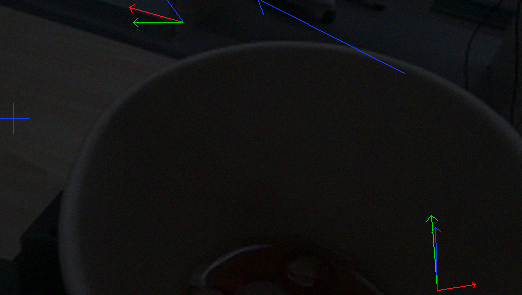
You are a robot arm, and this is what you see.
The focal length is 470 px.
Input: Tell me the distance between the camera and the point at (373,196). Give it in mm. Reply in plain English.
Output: The point at (373,196) has a depth from the camera of 113 millimetres.
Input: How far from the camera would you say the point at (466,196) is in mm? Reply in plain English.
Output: As far as I can tell, the point at (466,196) is 90 millimetres from the camera.
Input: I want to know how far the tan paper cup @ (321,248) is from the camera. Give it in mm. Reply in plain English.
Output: As far as I can tell, the tan paper cup @ (321,248) is 134 millimetres from the camera.
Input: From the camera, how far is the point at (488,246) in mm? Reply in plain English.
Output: The point at (488,246) sits 85 millimetres from the camera.
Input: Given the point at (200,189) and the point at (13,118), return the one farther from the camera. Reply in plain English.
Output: Of the pair the point at (200,189) and the point at (13,118), the one farther out is the point at (13,118).
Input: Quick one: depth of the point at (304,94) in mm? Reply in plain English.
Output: Measured from the camera, the point at (304,94) is 104 millimetres away.
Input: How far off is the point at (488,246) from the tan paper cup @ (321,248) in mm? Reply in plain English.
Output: The 3D distance between the tan paper cup @ (321,248) and the point at (488,246) comes to 55 millimetres.
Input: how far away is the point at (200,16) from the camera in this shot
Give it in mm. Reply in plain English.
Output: The point at (200,16) lies at roughly 1756 millimetres from the camera.
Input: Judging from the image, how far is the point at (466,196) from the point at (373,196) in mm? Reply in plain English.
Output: The point at (466,196) and the point at (373,196) are 26 millimetres apart.
